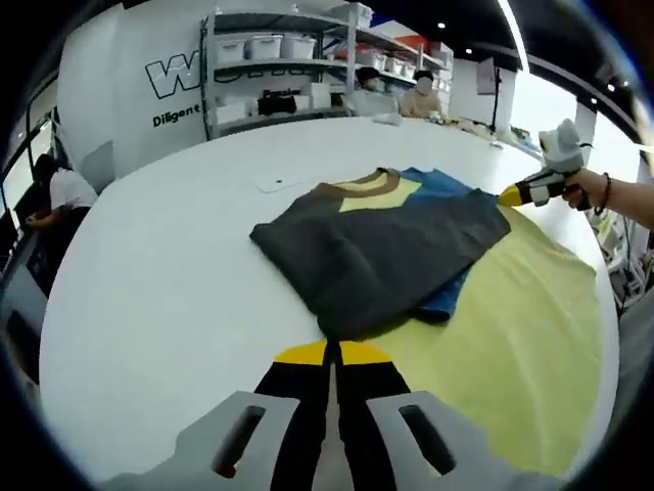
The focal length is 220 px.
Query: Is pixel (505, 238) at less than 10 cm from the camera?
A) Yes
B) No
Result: B
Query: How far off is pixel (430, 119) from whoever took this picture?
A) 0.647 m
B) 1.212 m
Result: B
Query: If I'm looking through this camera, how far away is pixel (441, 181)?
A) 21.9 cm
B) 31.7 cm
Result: B
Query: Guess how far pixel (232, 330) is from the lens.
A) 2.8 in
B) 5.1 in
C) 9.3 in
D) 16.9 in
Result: B
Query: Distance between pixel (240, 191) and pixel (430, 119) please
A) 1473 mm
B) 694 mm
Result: A
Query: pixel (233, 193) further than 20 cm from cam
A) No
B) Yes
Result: B
